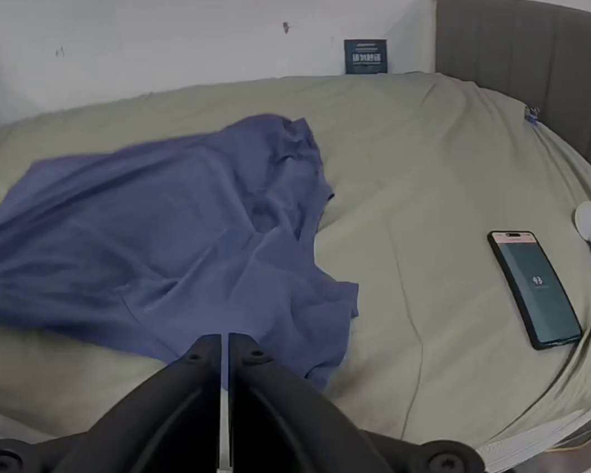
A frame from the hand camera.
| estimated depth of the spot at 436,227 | 37.9 cm |
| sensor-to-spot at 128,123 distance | 73.5 cm |
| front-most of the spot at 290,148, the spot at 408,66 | the spot at 290,148 |
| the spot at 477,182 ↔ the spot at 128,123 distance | 82.7 cm |
